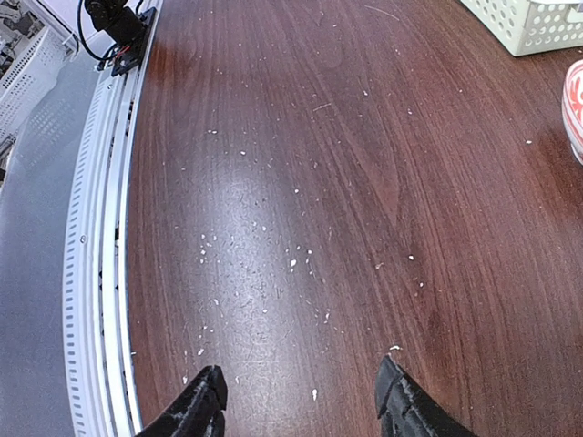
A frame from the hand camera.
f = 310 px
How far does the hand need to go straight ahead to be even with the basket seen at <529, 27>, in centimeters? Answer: 18.5 centimeters from the fingertips.
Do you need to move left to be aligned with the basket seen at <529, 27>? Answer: nope
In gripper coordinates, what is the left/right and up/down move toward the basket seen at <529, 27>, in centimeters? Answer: Move the gripper 21.6 centimeters to the right and 17.1 centimeters up.
